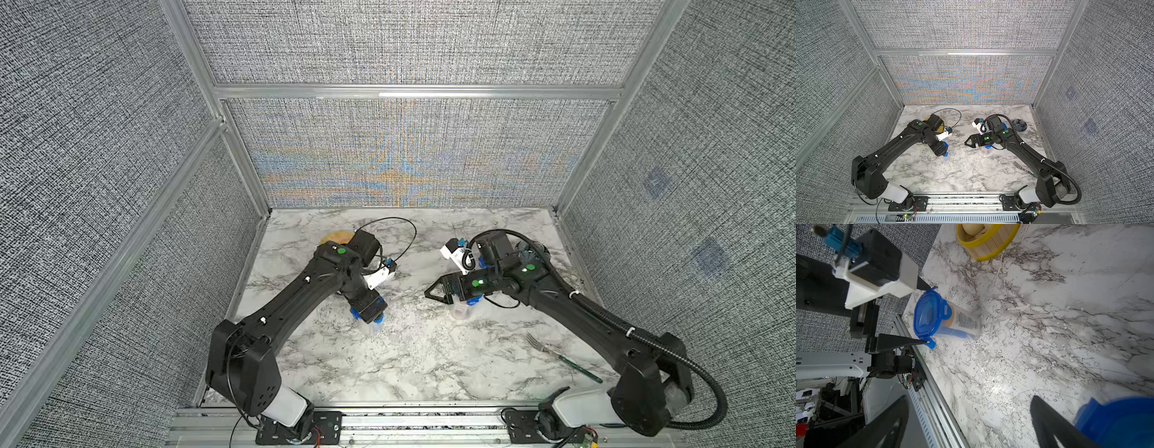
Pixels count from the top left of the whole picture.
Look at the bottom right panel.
[INFO] lateral and vertical TCP move to the bamboo steamer at <989, 245>: right: 0.045 m and up: 0.128 m
[INFO] forward gap from the gripper tips along the tool axis to the bamboo steamer at <989, 245>: 0.303 m
